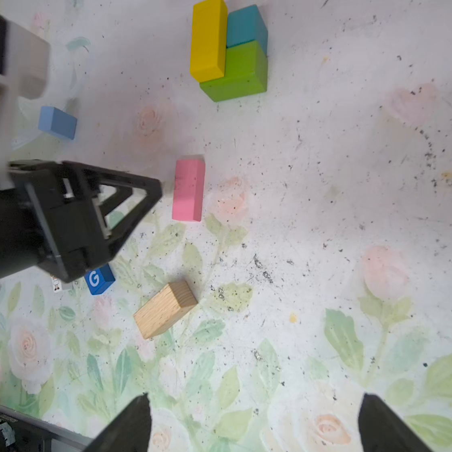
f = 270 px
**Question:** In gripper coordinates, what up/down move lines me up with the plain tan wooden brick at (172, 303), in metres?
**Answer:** The gripper should go 0.076 m down.

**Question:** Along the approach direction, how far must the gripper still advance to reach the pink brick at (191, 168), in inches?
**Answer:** 9.2 in along the approach axis.

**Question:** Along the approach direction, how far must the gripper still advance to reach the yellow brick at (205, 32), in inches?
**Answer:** 9.5 in along the approach axis.

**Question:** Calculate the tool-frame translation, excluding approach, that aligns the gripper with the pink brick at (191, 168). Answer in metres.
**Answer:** The gripper should go 0.064 m to the left and 0.035 m up.

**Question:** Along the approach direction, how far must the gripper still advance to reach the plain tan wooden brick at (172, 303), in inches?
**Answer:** 6.4 in along the approach axis.

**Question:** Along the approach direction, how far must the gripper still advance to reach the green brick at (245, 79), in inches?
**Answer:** 9.1 in along the approach axis.

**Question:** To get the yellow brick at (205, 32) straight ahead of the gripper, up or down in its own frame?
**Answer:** The gripper should go up.

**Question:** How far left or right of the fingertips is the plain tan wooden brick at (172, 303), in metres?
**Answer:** From here, 0.081 m to the left.

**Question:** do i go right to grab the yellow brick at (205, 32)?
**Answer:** no

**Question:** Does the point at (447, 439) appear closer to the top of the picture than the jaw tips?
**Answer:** No.

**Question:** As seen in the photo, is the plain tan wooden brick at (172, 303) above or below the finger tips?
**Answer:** In the photo, the plain tan wooden brick at (172, 303) is above the finger tips.

